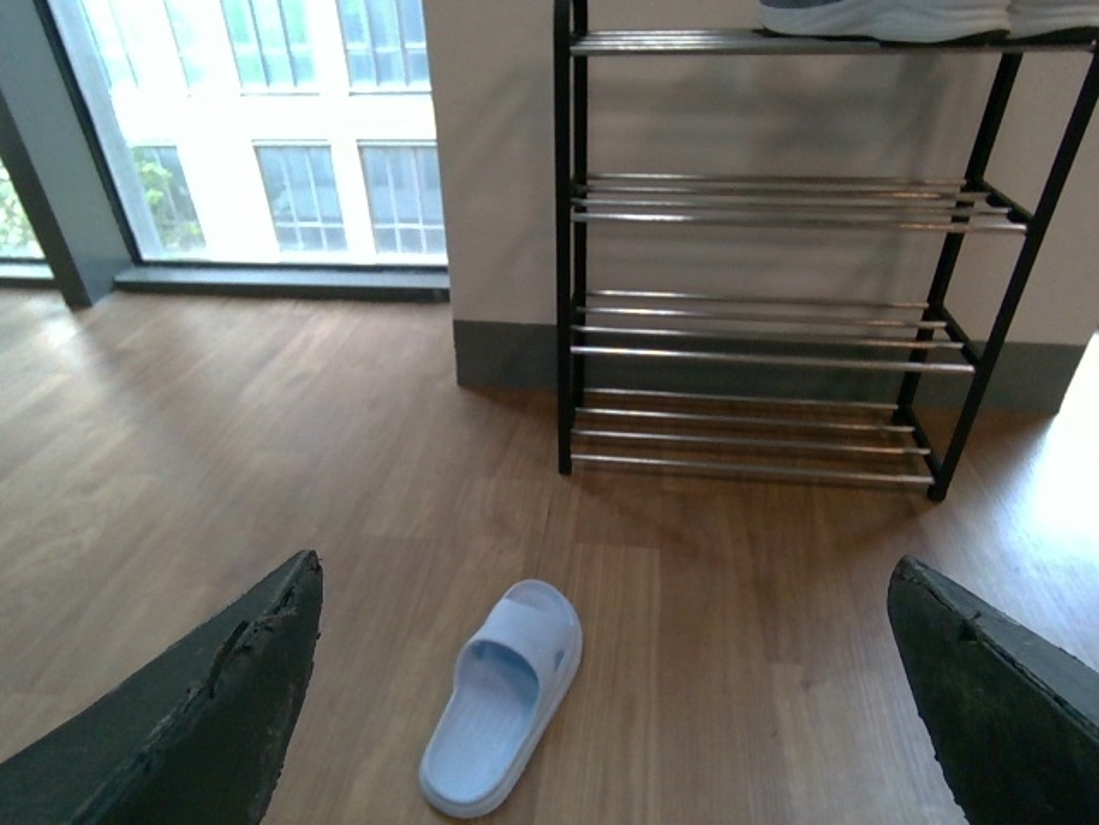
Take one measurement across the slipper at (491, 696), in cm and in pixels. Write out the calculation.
Physical size ≈ 10.3 cm
Edge pixels: (453, 675), (545, 726)
Size in pixels = √((545 - 453)² + (726 - 675)²) = 105 px
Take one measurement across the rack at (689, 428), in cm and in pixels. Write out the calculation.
Physical size ≈ 49.6 cm
Edge pixels: (558, 235), (1030, 269)
Size in pixels = √((1030 - 558)² + (269 - 235)²) = 473 px
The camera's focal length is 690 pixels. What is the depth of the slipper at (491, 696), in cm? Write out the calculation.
Depth = focal length × physical size / size in pixels = 690 × 10.3 / 105 = 67.7 cm
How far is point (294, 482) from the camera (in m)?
0.95
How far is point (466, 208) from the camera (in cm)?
102.8
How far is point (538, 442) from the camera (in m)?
1.03
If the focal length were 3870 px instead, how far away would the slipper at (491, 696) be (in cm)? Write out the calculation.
Depth = focal length × physical size / size in pixels = 3870 × 10.3 / 105 = 379.6 cm
